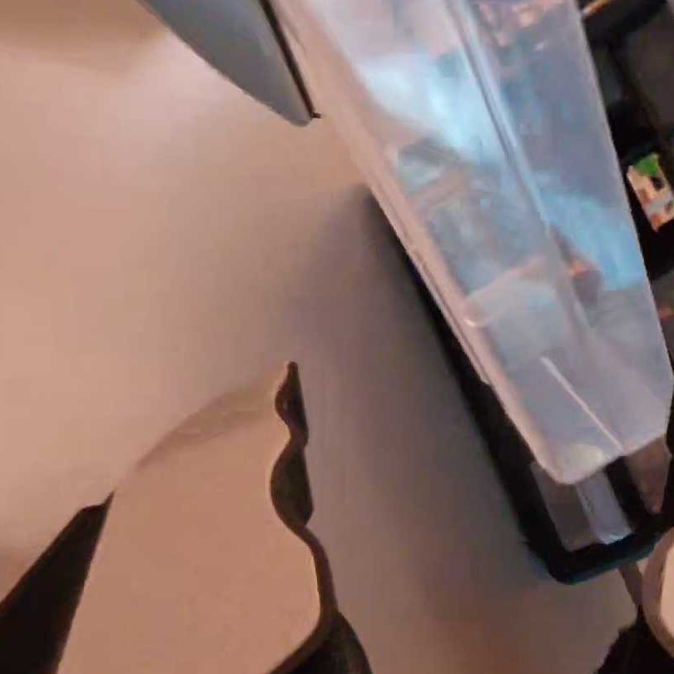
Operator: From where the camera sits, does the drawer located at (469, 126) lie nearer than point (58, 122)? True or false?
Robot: true
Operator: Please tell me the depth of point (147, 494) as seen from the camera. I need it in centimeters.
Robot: 9.7cm
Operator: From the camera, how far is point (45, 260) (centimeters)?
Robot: 22.0cm
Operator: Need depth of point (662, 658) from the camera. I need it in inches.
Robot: 2.4in
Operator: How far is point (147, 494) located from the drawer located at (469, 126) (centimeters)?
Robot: 7.5cm
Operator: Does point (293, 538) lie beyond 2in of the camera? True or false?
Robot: true
